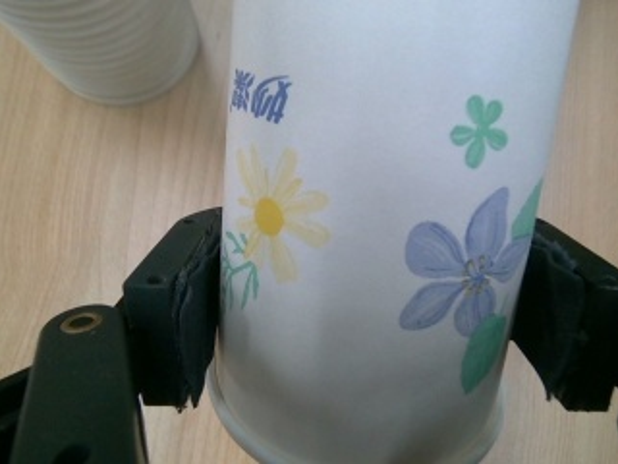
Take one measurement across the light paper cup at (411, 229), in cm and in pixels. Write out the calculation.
Actual size ≈ 5.4 cm
Edge pixels: (224, 217), (530, 238)
Apparent size = sqrt((530 - 224)^2 + (238 - 217)^2) = 307 px
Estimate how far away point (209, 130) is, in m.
0.200
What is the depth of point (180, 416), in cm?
18.1
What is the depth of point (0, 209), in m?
0.187
